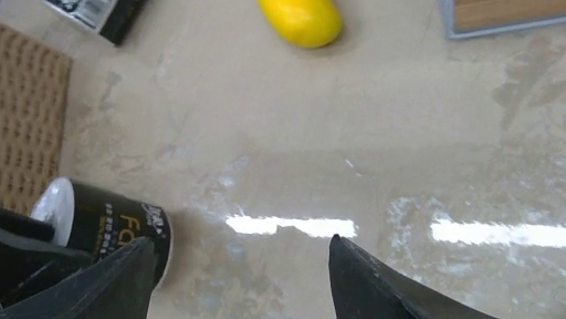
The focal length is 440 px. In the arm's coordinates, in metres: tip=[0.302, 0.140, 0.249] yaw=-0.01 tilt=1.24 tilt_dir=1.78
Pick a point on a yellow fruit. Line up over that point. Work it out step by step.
Yellow fruit: at (296, 2)
Going straight down, the gripper lands at: (398, 289)
Gap right in the image ≈ -0.048 m
Gap up in the image ≈ 0.247 m
Image right, in the arm's axes = (cos(yaw), sin(yaw)) = (cos(-0.01), sin(-0.01)) = (1.000, -0.010)
Image up, in the arm's axes = (-sin(yaw), cos(yaw)) = (0.010, 1.000)
Move = gap right · image right + gap up · image up = -0.048 · (1.000, -0.010) + 0.247 · (0.010, 1.000) = (-0.046, 0.247) m
Goal = tip + move = (0.302, 0.140) + (-0.046, 0.247) = (0.256, 0.387) m
Distance to move = √((-0.046)² + 0.247²) = 0.251 m
Lined up before moving (within 0.02 m)? 0.251 ≥ 0.02, so no
